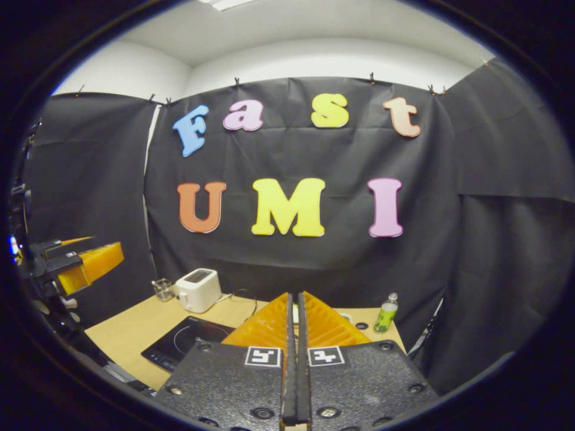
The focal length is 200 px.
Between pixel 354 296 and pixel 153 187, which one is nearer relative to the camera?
pixel 354 296

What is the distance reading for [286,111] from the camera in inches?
37.07

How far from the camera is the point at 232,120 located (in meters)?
0.961

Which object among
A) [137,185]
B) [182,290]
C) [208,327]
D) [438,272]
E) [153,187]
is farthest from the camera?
[153,187]

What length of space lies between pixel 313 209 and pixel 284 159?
0.326 metres

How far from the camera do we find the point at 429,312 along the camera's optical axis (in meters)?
0.766

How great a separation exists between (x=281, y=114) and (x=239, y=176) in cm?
46.3

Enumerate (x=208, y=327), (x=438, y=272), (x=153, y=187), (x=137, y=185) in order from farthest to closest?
1. (x=153, y=187)
2. (x=137, y=185)
3. (x=438, y=272)
4. (x=208, y=327)

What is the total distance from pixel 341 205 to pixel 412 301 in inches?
29.01

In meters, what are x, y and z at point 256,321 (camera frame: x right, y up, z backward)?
(-0.019, -0.073, -0.100)

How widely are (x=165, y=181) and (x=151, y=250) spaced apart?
1.636 feet

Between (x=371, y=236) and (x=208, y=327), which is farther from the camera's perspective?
(x=371, y=236)

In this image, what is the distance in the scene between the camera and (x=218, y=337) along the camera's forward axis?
0.486m

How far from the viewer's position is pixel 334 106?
88.8 centimetres

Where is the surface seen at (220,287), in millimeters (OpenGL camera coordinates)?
(-379, -450, -964)

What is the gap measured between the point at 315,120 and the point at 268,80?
502 millimetres

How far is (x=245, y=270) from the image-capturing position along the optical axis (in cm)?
96.1

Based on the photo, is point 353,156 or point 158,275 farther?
point 158,275

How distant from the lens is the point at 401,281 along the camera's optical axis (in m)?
0.814

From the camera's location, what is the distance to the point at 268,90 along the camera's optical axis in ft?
3.143

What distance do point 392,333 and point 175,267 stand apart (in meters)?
1.188

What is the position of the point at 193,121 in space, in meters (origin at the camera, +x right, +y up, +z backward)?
(-0.611, 0.693, -1.001)

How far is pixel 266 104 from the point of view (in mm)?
962
